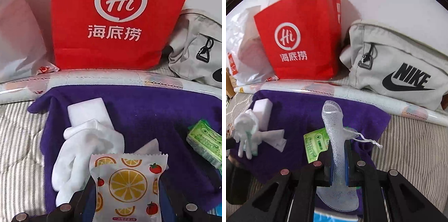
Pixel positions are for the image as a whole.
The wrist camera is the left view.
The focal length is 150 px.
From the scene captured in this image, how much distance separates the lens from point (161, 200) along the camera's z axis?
0.088 meters

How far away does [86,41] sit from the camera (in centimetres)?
26.7

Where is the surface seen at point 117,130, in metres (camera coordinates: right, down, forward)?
(0.010, 0.030, 0.234)

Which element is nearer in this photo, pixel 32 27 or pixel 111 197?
pixel 111 197

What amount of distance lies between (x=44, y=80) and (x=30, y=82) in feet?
0.087

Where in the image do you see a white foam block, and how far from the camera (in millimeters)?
(88, 111), 202 millimeters

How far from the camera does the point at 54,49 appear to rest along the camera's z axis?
0.897ft

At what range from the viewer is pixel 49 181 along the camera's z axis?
0.148 meters

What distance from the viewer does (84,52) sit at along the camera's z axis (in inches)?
11.30

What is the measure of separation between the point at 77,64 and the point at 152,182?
272mm

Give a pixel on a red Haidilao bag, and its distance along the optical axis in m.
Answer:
(120, 16), 0.232 m

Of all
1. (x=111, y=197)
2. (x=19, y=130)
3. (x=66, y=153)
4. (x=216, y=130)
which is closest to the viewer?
(x=111, y=197)

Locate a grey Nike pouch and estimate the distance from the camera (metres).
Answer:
(218, 48), 0.273 metres

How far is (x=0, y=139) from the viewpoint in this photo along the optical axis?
203mm

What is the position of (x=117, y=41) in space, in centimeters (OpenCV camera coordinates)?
(0.8, -13.4, 27.5)

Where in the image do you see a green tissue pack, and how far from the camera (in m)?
(208, 140), 0.204 m

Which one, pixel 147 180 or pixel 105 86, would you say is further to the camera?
pixel 105 86

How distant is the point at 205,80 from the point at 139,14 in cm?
21.7

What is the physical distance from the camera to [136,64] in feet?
1.061

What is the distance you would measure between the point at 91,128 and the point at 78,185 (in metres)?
0.060

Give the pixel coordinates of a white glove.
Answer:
(78, 163)

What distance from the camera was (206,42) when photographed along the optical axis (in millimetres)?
276

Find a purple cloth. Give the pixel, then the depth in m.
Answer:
[143,111], 0.262 m
